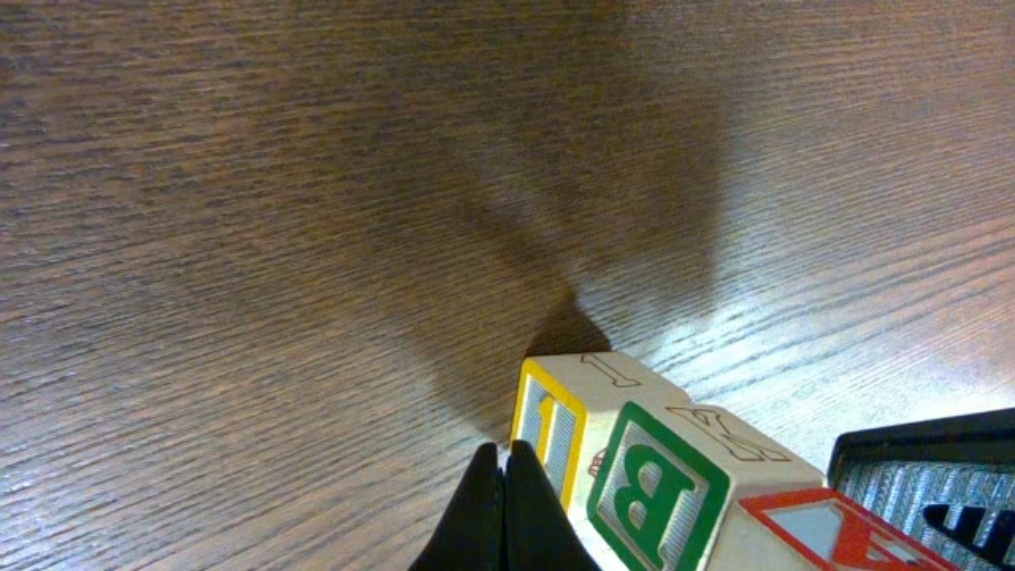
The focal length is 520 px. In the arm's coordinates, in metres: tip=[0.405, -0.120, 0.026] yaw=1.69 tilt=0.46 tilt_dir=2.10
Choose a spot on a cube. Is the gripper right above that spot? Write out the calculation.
Cube: pixel (689, 460)
Spot straight below the gripper: (444, 384)
Offset right in the picture ≈ 0.031 m
Offset up in the picture ≈ 0.001 m
Picture right, in the arm's axes = (cos(yaw), sin(yaw)) = (cos(1.69), sin(1.69)) = (-0.119, 0.993)
Picture up, in the arm's axes = (-sin(yaw), cos(yaw)) = (-0.993, -0.119)
Move = offset right * picture right + offset up * picture up = 0.031 * (-0.119, 0.993) + 0.001 * (-0.993, -0.119) = (-0.005, 0.031) m
Goal = tip + move = (0.405, -0.120) + (-0.005, 0.031) = (0.400, -0.089) m
Distance to move = sqrt((-0.005)^2 + 0.031^2) = 0.031 m
Lined up (within 0.02 m)? 0.031 >= 0.02, so no
